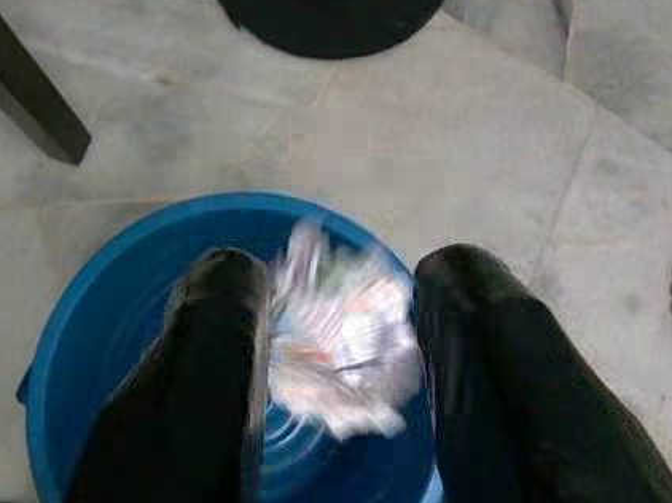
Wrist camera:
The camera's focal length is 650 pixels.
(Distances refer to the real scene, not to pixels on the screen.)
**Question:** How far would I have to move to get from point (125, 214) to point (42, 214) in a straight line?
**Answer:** approx. 8.7 cm

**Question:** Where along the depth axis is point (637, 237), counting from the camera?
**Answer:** approx. 70.4 cm

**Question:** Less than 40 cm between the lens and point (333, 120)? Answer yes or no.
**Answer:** no

